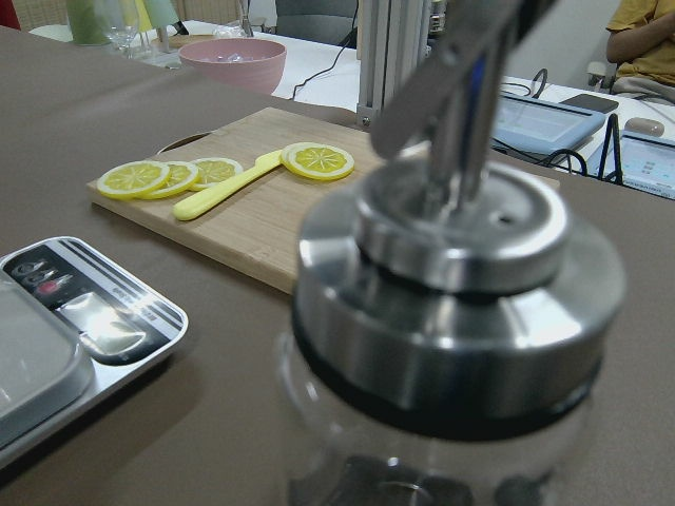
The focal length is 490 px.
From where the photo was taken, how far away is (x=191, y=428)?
237mm

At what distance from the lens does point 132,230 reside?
38.0 centimetres

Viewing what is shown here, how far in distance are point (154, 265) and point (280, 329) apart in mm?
113

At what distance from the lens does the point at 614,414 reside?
24.7 centimetres

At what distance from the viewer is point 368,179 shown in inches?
6.80

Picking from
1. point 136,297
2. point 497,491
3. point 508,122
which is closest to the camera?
point 497,491

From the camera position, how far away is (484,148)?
0.483ft

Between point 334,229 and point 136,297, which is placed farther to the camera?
point 136,297

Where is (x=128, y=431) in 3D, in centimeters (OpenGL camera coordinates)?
(-10.1, -8.7, -23.4)

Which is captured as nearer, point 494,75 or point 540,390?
point 494,75

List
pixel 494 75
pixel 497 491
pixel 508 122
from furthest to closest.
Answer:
pixel 508 122 > pixel 497 491 > pixel 494 75

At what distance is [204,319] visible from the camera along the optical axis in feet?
0.98

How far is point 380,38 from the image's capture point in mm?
494

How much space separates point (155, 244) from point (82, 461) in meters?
0.18

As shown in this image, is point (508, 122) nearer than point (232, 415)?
No

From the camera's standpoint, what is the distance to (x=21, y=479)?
0.701 feet

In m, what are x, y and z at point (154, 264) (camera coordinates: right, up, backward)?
(-0.130, -0.009, -0.345)

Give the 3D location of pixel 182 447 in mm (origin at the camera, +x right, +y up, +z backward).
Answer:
(-73, -92, -229)

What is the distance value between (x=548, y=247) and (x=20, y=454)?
0.23 m

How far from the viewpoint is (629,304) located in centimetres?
31.7

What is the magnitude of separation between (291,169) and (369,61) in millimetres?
175

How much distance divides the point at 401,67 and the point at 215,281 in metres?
0.31

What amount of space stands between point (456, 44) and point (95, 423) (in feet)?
0.76
